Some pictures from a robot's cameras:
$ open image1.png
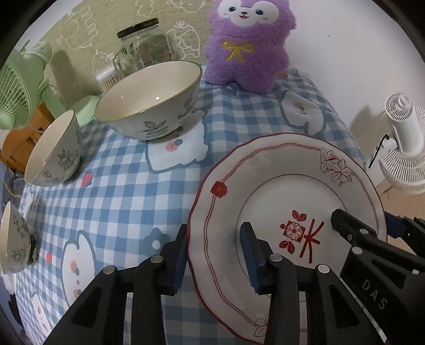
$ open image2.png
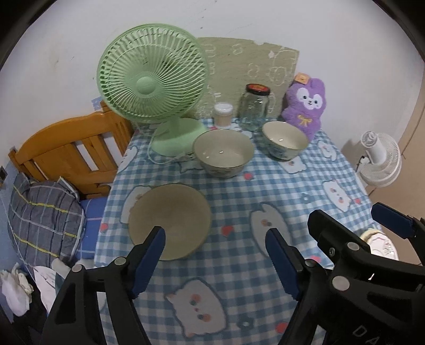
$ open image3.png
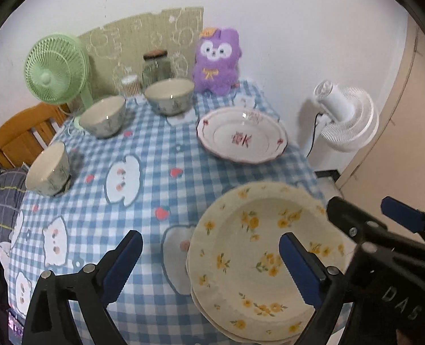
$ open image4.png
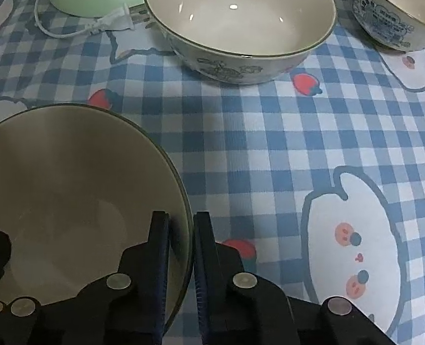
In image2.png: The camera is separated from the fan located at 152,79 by 8 in.
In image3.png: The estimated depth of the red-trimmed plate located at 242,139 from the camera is 14 in.
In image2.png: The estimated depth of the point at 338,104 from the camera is 19 in.
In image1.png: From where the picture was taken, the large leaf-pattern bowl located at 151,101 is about 7 in away.
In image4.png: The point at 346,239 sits 7 in from the camera.
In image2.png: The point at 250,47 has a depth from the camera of 13 in.
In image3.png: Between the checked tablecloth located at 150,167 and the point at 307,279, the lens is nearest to the point at 307,279.
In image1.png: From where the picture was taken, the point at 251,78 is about 8 in away.
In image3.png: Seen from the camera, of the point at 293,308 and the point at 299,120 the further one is the point at 299,120.
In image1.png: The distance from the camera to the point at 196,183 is 6 in.
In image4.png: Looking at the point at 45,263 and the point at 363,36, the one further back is the point at 363,36.
